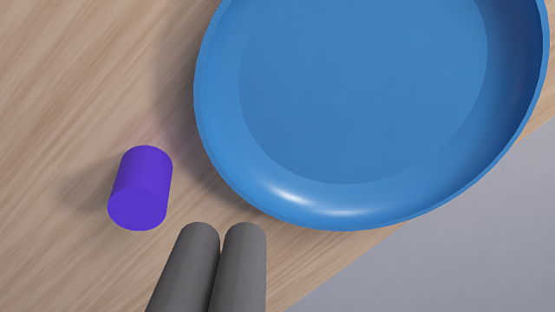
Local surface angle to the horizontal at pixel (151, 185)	90°
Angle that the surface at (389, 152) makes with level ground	0°
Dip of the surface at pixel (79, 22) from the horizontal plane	0°
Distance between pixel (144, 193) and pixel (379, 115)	178mm
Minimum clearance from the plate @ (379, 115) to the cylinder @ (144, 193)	37mm
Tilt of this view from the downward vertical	35°
